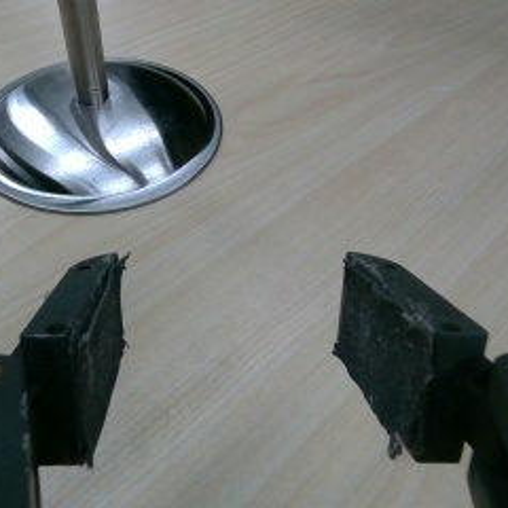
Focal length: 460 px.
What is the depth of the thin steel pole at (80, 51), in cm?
22.3
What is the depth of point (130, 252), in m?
0.210
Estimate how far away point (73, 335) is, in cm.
7.0
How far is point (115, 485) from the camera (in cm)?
14.8
